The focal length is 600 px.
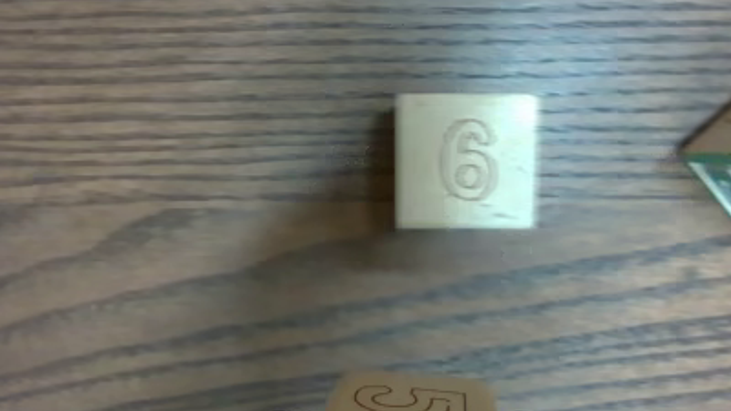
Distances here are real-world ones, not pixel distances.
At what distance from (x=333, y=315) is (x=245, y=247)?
0.101 feet

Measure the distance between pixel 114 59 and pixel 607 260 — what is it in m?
0.144

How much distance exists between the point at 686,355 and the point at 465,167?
8.8 centimetres

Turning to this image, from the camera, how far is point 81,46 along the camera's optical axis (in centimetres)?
16.5

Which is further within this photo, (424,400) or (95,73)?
(95,73)

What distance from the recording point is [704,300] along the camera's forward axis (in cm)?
15.6

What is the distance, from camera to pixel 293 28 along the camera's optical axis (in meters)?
0.160

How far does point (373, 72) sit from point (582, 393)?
0.105 meters

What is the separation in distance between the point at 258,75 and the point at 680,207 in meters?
0.118

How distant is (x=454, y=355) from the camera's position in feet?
0.535

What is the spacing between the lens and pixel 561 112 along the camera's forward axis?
0.511 ft

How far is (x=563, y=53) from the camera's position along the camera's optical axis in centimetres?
15.5

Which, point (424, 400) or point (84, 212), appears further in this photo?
point (84, 212)

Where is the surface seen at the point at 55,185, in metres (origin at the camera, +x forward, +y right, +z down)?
(0.169, -0.086, -0.005)

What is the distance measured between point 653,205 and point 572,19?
0.053 meters

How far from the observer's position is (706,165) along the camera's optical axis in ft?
0.471

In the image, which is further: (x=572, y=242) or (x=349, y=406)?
(x=572, y=242)

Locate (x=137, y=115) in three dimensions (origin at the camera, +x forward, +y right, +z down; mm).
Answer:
(165, -62, -24)

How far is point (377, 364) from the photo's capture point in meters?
0.165

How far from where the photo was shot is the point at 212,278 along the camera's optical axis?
0.167 m

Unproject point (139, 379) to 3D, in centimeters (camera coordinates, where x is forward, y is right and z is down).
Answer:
(17.1, -6.5, 5.1)
